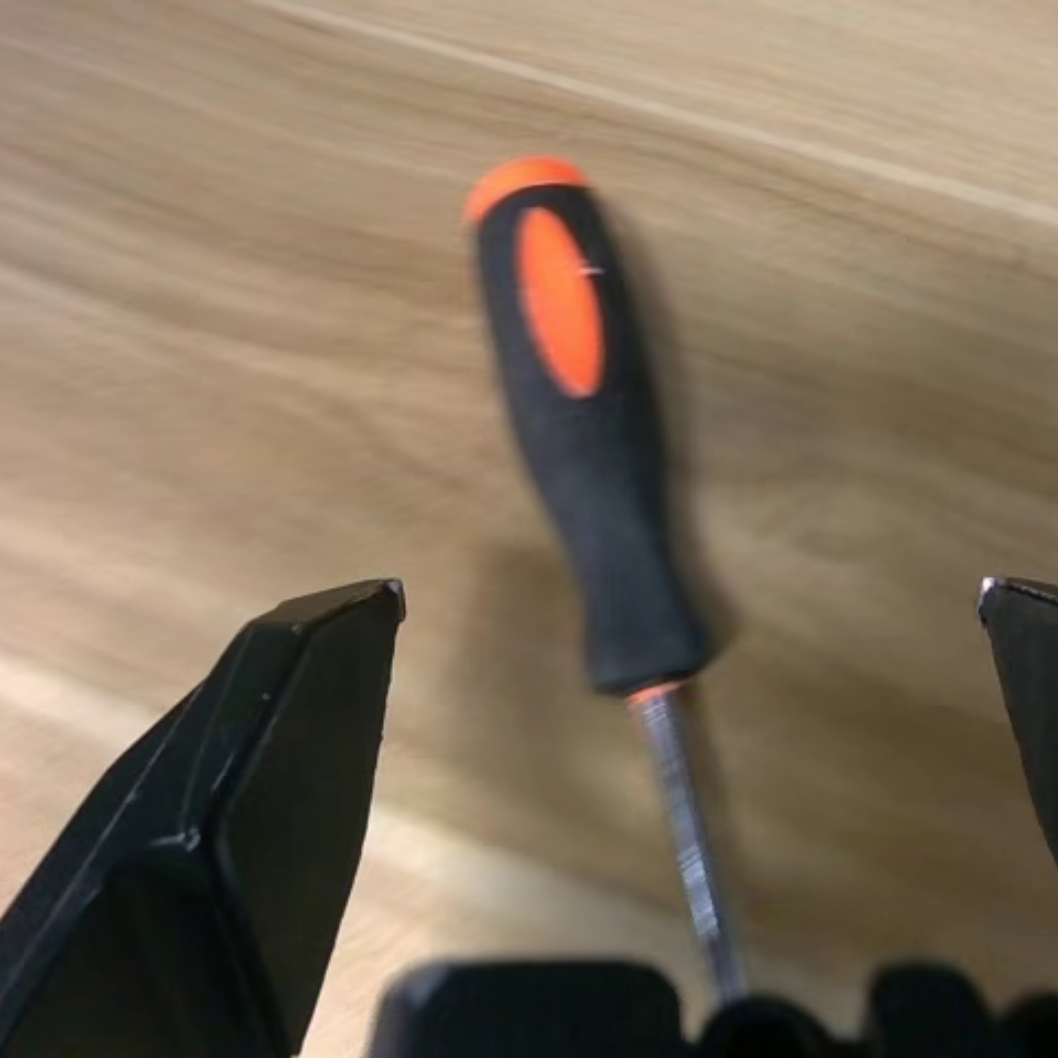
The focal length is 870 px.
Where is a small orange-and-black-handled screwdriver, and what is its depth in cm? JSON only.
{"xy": [576, 433], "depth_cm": 12.8}
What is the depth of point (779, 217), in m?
0.163
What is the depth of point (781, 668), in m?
0.130
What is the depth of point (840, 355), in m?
0.152
